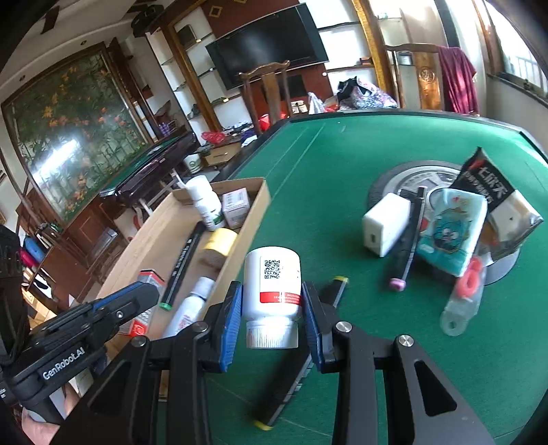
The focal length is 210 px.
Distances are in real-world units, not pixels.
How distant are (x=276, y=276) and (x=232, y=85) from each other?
2.638m

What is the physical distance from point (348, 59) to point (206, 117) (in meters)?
1.991

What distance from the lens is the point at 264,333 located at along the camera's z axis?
0.315 ft

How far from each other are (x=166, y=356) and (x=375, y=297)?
0.167 meters

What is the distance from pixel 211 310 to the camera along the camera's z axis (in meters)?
0.092

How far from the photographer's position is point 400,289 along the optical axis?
153 mm

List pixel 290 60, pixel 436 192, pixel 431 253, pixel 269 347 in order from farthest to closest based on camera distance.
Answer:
pixel 290 60 → pixel 436 192 → pixel 431 253 → pixel 269 347

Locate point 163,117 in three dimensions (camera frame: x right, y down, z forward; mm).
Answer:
(-1749, -1852, 2723)

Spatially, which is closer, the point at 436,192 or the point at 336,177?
the point at 436,192

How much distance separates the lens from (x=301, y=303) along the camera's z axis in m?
0.109

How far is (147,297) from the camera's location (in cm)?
13.5

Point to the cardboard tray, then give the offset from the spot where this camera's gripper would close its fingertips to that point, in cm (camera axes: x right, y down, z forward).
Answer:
(255, 209), offset (-2.2, -6.6, 14.1)

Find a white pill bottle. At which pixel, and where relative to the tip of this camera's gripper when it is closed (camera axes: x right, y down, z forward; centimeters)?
[272, 294], offset (-0.1, -0.5, -2.6)

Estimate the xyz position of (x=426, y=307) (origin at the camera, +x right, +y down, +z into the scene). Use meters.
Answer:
(0.133, 0.065, 0.136)

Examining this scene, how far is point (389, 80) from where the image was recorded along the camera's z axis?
1374mm

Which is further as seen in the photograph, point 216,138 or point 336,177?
point 216,138

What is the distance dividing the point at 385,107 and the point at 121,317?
2016mm

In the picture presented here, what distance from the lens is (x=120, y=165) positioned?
7.676ft

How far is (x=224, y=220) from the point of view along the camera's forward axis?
0.300m
